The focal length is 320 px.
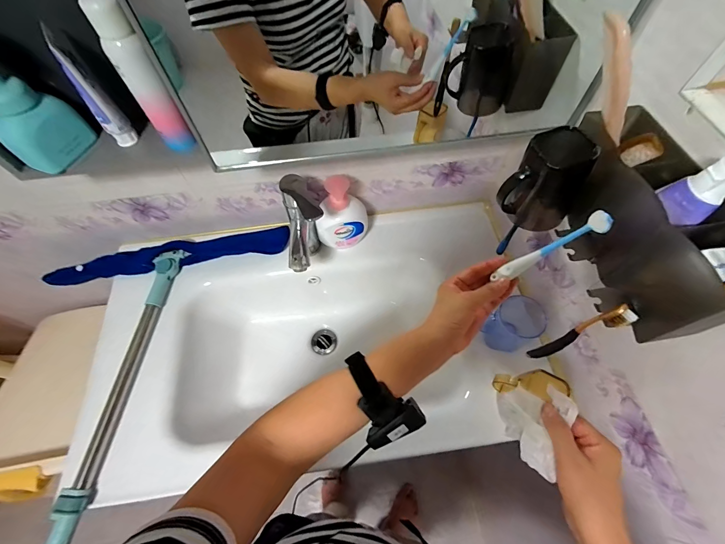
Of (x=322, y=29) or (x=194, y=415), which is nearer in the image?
(x=194, y=415)

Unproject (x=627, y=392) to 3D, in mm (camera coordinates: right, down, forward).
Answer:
(347, 157, 423)

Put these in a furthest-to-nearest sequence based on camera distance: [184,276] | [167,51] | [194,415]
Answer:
1. [167,51]
2. [184,276]
3. [194,415]

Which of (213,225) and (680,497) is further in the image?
(213,225)

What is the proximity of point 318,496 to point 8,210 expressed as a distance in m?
1.155

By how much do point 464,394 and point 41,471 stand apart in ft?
2.569

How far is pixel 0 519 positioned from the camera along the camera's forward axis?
106.5cm

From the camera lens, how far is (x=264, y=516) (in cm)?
29.2

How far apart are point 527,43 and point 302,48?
0.513 metres

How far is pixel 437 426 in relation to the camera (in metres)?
0.540

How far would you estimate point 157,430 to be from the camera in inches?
21.51

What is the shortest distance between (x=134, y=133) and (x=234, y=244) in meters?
0.282

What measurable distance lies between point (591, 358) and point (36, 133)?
785mm

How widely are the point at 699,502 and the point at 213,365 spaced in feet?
2.359

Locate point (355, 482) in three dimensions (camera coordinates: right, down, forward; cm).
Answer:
(-2.4, 75.6, 116.3)

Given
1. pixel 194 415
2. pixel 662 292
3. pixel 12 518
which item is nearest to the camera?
pixel 662 292

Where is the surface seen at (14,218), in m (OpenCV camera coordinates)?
(-0.634, -0.098, 0.590)

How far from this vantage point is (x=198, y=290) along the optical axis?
0.651m

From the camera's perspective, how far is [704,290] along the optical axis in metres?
0.262

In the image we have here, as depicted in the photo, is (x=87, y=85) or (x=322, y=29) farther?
(x=322, y=29)

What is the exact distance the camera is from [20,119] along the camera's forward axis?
0.363 meters

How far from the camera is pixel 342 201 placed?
562 mm

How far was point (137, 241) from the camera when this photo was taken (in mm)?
679
